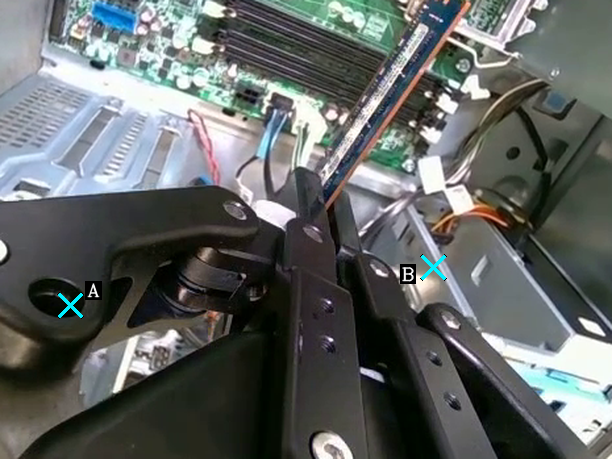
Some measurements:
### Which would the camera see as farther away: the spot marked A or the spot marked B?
spot marked B

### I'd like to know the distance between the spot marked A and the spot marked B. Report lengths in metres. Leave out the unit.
0.251

